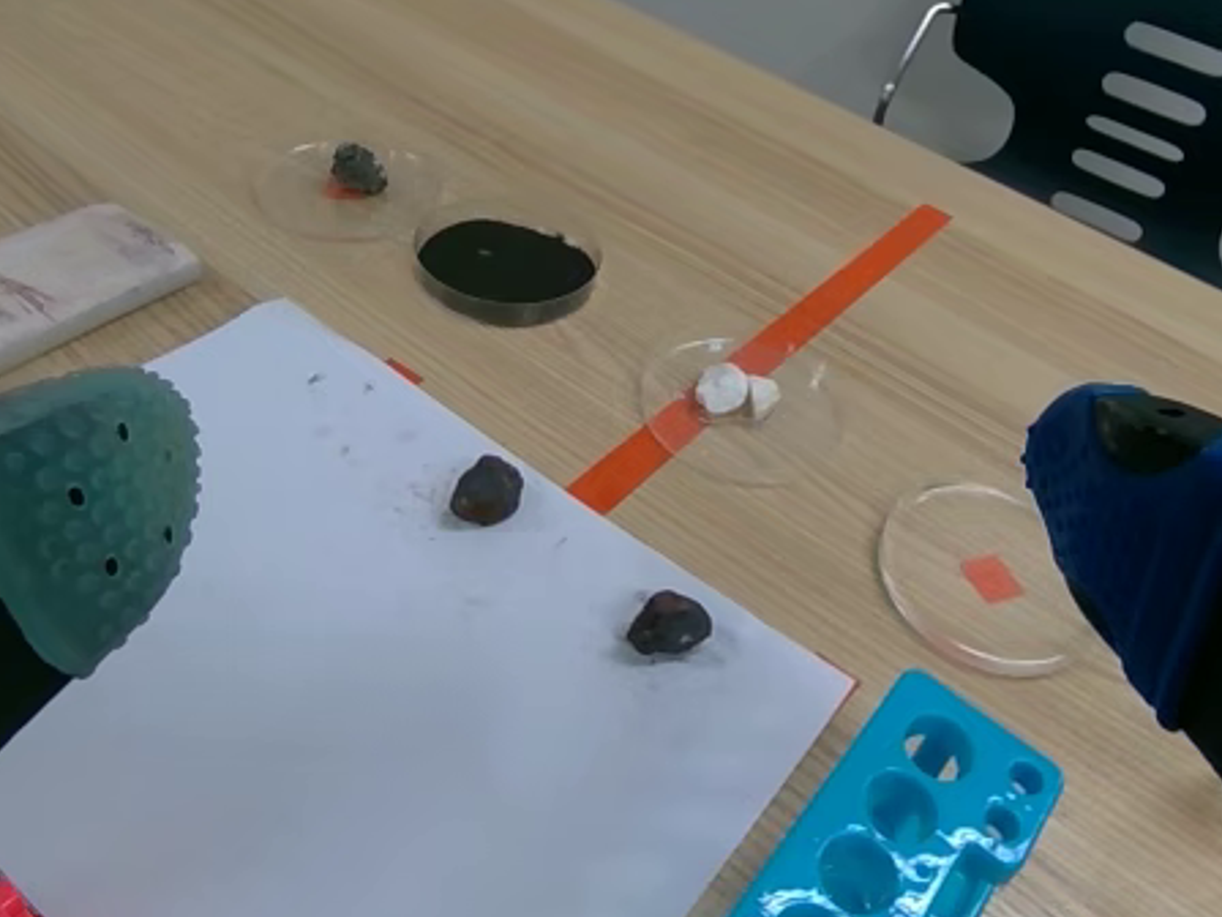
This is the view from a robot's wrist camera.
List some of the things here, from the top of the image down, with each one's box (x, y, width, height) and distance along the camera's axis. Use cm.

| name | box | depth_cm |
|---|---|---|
| clear petri dish | [254, 139, 188, 104] | 53.5 |
| dark brown rock | [330, 142, 57, 54] | 53.5 |
| petri dish with black powder | [415, 199, 188, 129] | 52.1 |
| clear petri dish | [638, 336, 205, 150] | 47.7 |
| dark brown rock | [450, 456, 74, 71] | 39.6 |
| clear petri dish | [878, 483, 213, 194] | 42.9 |
| dark brown rock | [627, 590, 85, 65] | 36.5 |

